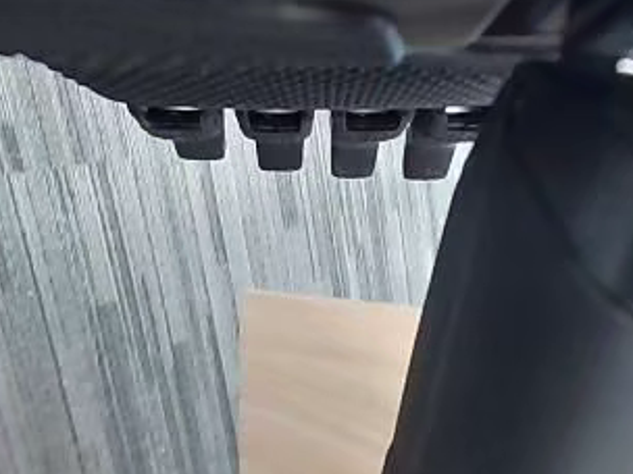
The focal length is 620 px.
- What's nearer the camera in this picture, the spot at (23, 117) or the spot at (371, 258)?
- the spot at (23, 117)
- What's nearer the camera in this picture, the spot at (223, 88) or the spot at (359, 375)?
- the spot at (223, 88)
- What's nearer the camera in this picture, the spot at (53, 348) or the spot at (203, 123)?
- the spot at (203, 123)
